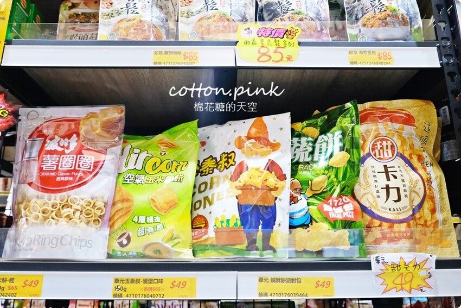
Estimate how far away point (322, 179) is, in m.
0.650
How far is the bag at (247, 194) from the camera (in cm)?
67.8
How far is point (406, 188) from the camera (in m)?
0.653
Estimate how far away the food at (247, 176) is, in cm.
67.8
